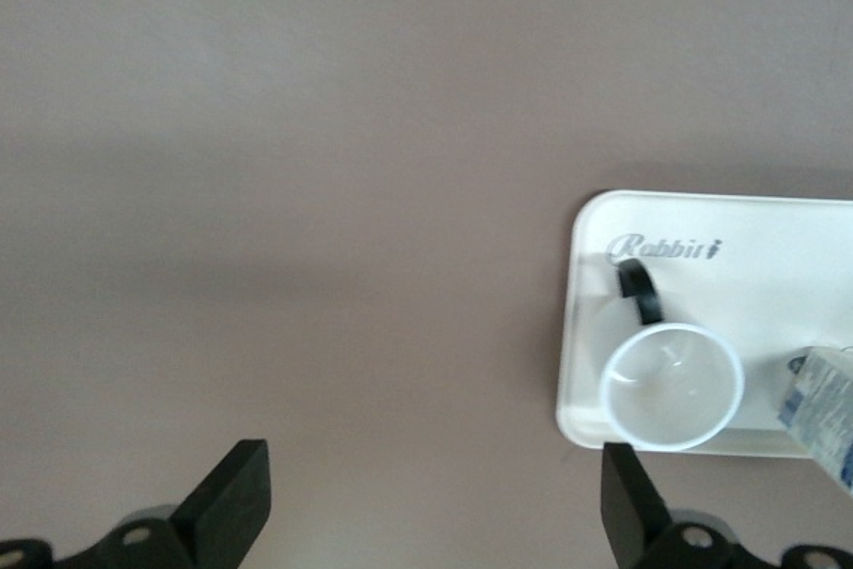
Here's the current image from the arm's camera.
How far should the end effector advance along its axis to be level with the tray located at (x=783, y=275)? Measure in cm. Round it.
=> 28
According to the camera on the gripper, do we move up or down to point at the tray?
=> up
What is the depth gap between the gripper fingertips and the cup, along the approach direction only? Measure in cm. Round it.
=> 29
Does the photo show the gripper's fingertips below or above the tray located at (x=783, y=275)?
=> below
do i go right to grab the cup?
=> yep
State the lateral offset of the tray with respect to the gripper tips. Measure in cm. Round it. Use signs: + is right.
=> +26
